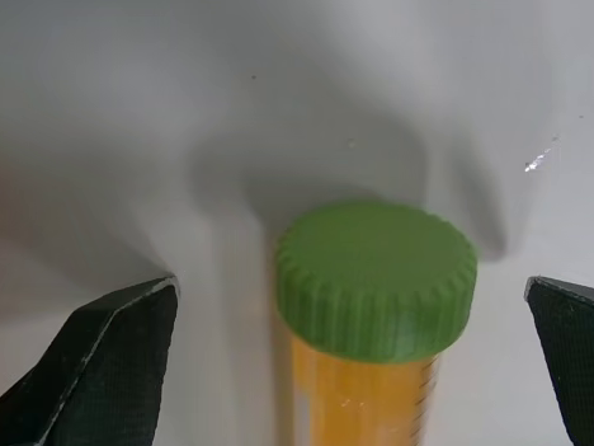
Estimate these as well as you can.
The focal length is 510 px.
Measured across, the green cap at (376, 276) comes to 3.2 centimeters.
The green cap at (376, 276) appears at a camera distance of 7.9 centimeters.
